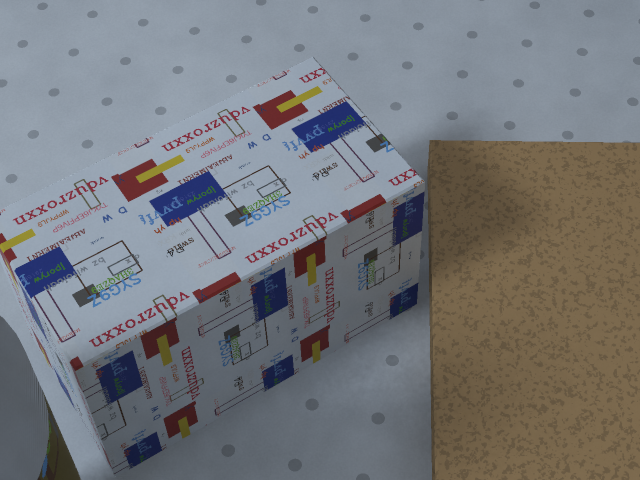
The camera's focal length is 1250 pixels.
The spot at (614, 49) and the spot at (193, 370) differ in depth, and the closer of them is the spot at (193, 370).
The box located at (215, 259) lies at roughly 398 millimetres from the camera.
The spot at (561, 143) lies at roughly 495 millimetres from the camera.
